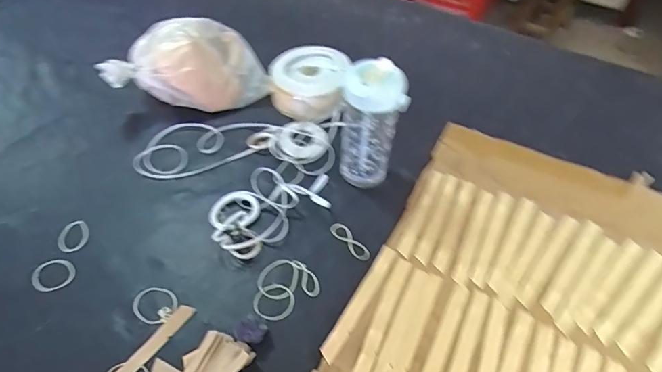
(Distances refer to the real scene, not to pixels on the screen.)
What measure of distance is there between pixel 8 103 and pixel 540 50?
3.687 ft

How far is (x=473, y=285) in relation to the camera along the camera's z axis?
0.606 meters

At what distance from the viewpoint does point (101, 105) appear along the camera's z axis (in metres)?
0.827

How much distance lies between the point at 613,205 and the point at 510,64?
0.415 metres

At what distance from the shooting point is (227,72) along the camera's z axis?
808 mm

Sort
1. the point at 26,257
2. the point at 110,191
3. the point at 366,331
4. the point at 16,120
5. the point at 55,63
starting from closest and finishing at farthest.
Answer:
the point at 366,331 < the point at 26,257 < the point at 110,191 < the point at 16,120 < the point at 55,63

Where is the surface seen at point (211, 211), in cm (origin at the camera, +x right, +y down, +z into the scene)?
(-19.5, 4.1, 67.4)

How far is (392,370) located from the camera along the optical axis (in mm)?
525

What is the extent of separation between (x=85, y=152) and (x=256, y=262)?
41.1 cm

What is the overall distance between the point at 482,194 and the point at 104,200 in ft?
2.088

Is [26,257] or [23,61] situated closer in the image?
[26,257]

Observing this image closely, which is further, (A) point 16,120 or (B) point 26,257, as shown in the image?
(A) point 16,120

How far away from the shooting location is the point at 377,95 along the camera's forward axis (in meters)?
0.583

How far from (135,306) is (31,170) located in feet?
1.213

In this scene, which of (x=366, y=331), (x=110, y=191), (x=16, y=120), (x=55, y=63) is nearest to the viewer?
(x=366, y=331)

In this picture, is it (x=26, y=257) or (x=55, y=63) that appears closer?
(x=26, y=257)

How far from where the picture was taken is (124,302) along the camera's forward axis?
0.575m

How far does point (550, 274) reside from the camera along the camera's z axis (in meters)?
0.619

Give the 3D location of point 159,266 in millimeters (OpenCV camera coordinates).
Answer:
(-258, 121, 617)

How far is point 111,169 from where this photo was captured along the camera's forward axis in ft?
2.384

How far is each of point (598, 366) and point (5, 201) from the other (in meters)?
0.910

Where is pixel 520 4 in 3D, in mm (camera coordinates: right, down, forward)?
(1048, -1006, 2340)

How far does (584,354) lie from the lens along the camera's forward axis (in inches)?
21.45
